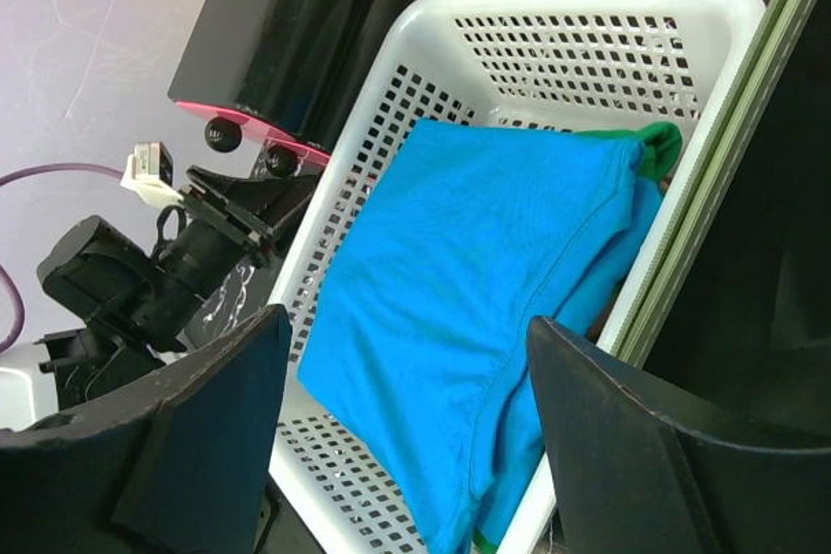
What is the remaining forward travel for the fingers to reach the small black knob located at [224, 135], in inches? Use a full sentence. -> Projected onto the approach axis, the distance from the fingertips to the small black knob located at [224, 135] comes to 11.0 in.
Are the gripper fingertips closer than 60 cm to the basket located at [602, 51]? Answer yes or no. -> Yes
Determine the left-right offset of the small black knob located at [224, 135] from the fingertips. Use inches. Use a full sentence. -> The horizontal offset in the image from the tool tip to the small black knob located at [224, 135] is 5.8 in left.
